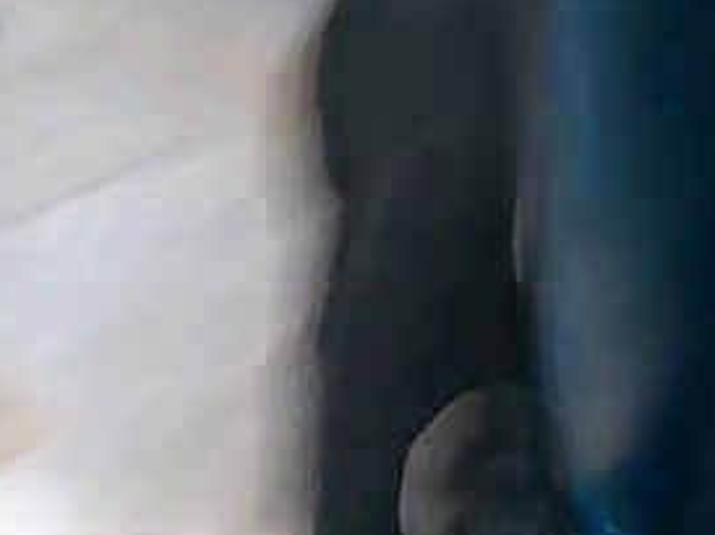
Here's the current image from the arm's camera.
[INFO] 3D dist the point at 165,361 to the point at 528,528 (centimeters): 88.7
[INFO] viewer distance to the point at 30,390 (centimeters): 94.7
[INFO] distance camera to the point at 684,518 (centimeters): 6.4
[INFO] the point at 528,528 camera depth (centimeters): 6.5
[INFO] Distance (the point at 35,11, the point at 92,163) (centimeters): 18.5
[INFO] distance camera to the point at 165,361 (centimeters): 93.3
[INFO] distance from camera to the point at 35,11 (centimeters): 111.3
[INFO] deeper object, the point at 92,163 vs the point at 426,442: point at 92,163
